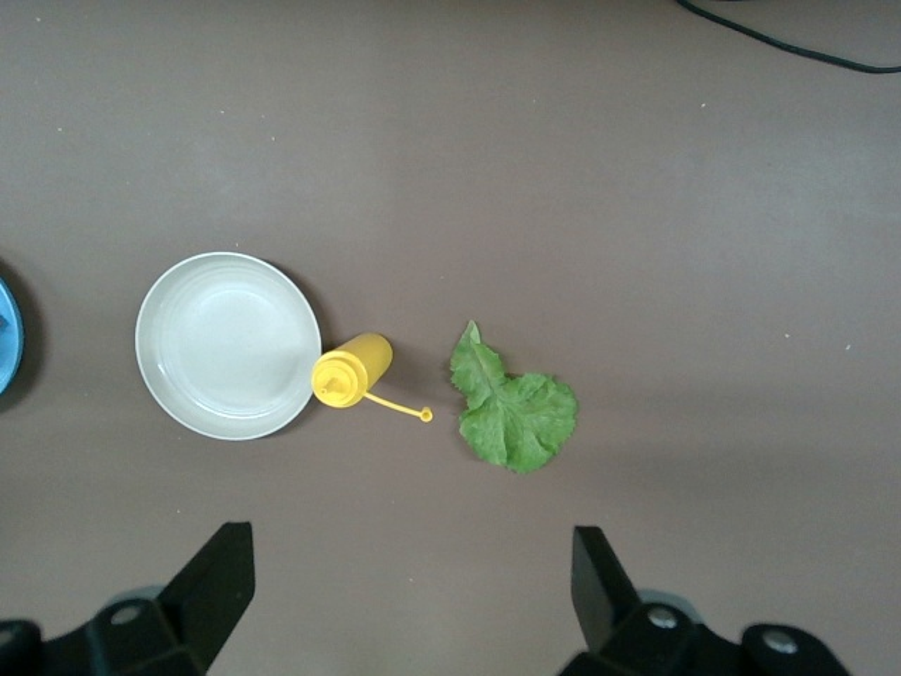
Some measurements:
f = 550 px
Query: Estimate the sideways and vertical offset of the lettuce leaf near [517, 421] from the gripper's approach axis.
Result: 8.1 centimeters to the right, 7.4 centimeters down
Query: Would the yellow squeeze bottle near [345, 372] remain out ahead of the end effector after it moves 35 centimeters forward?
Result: No
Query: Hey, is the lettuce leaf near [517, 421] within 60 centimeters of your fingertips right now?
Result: Yes
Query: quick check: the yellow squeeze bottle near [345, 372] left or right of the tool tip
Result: Left
